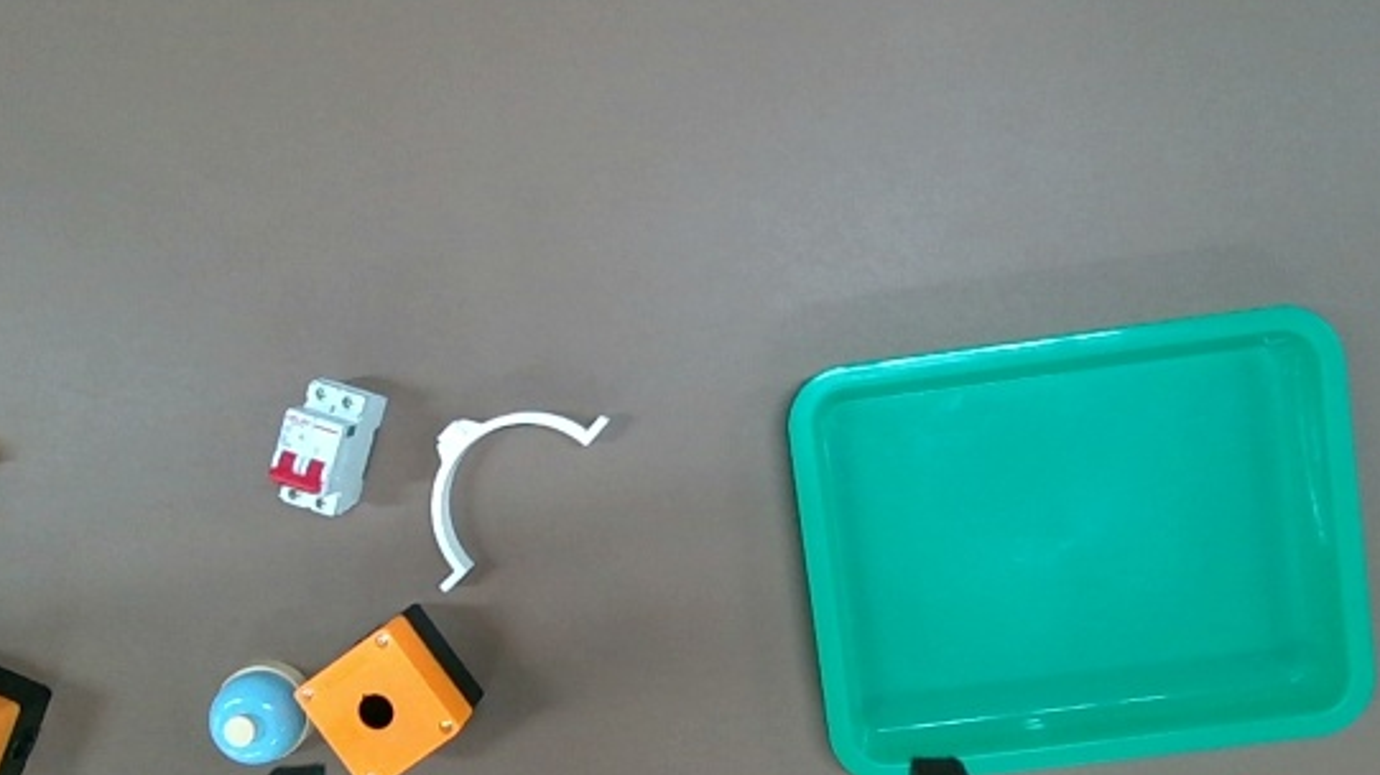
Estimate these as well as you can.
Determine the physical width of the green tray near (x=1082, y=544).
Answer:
33.3cm
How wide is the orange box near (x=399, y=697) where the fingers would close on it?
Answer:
My estimate is 8.5cm.
